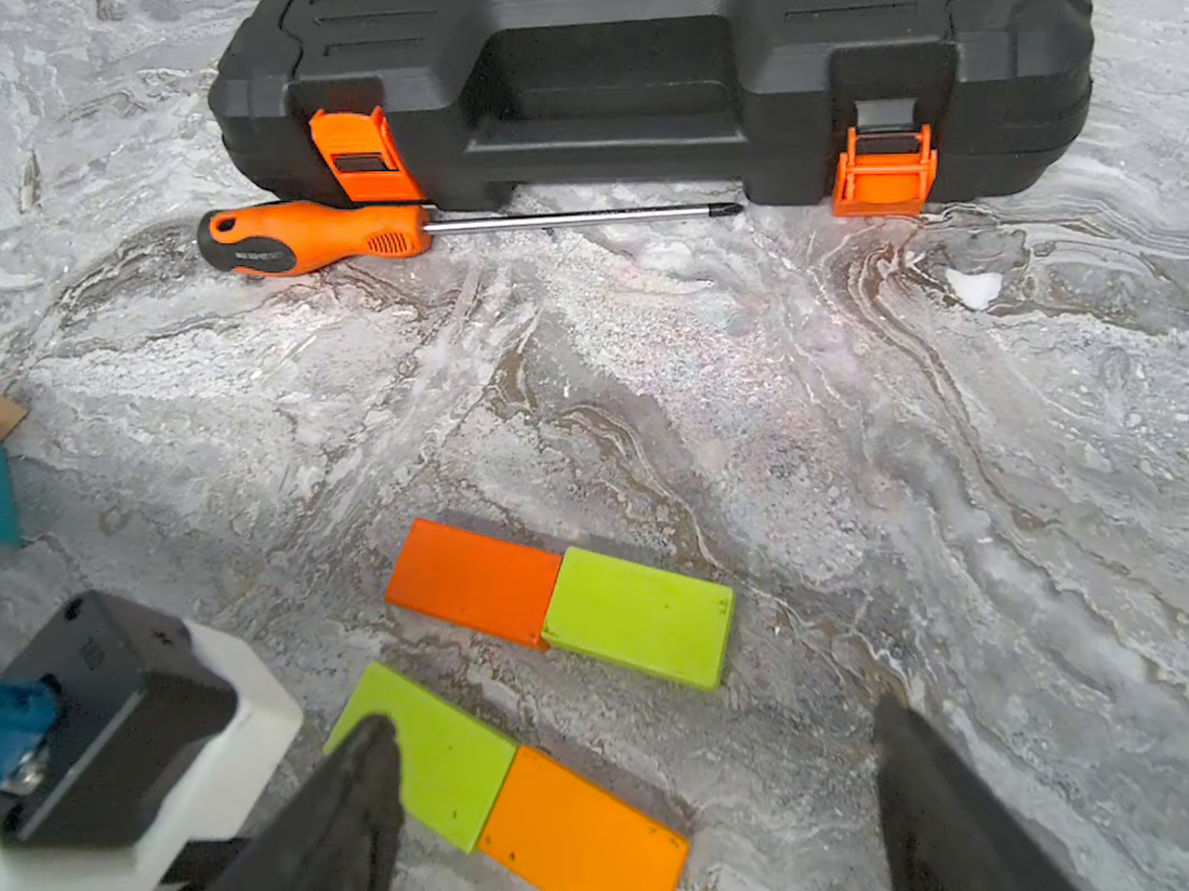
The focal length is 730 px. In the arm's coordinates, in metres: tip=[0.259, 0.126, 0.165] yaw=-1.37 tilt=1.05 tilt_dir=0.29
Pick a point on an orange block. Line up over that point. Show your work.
Orange block: pixel (563, 835)
Where the gripper would land: (720, 812)
Offset right in the picture ≈ -0.046 m
Offset up in the picture ≈ -0.006 m
Picture right, in the arm's axes = (cos(yaw), sin(yaw)) = (cos(-1.37), sin(-1.37)) = (0.199, -0.980)
Picture up, in the arm's axes = (-sin(yaw), cos(yaw)) = (0.980, 0.199)
Move = offset right * picture right + offset up * picture up = -0.046 * (0.199, -0.980) + (-0.006) * (0.980, 0.199) = (-0.015, 0.044) m
Goal = tip + move = (0.259, 0.126) + (-0.015, 0.044) = (0.244, 0.170) m
Length of the move = sqrt((-0.015)^2 + 0.044^2) = 0.046 m
Lined up already (within 0.02 m)? 0.046 >= 0.02, so no
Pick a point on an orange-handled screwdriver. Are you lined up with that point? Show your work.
Orange-handled screwdriver: pixel (275, 240)
Where the gripper would land: (720, 812)
Offset right in the picture ≈ -0.193 m
Offset up in the picture ≈ 0.208 m
Picture right, in the arm's axes = (cos(yaw), sin(yaw)) = (cos(-1.37), sin(-1.37)) = (0.199, -0.980)
Picture up, in the arm's axes = (-sin(yaw), cos(yaw)) = (0.980, 0.199)
Move = offset right * picture right + offset up * picture up = -0.193 * (0.199, -0.980) + 0.208 * (0.980, 0.199) = (0.165, 0.231) m
Goal = tip + move = (0.259, 0.126) + (0.165, 0.231) = (0.424, 0.357) m
Length of the move = sqrt(0.165^2 + 0.231^2) = 0.284 m
Lined up (within 0.02 m)? 0.284 >= 0.02, so no
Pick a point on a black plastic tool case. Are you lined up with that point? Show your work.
Black plastic tool case: pixel (643, 28)
Where the gripper would land: (720, 812)
Offset right in the picture ≈ -0.016 m
Offset up in the picture ≈ 0.261 m
Picture right, in the arm's axes = (cos(yaw), sin(yaw)) = (cos(-1.37), sin(-1.37)) = (0.199, -0.980)
Picture up, in the arm's axes = (-sin(yaw), cos(yaw)) = (0.980, 0.199)
Move = offset right * picture right + offset up * picture up = -0.016 * (0.199, -0.980) + 0.261 * (0.980, 0.199) = (0.253, 0.068) m
Goal = tip + move = (0.259, 0.126) + (0.253, 0.068) = (0.512, 0.194) m
Length of the move = sqrt(0.253^2 + 0.068^2) = 0.262 m
Lined up (within 0.02 m)? 0.262 >= 0.02, so no
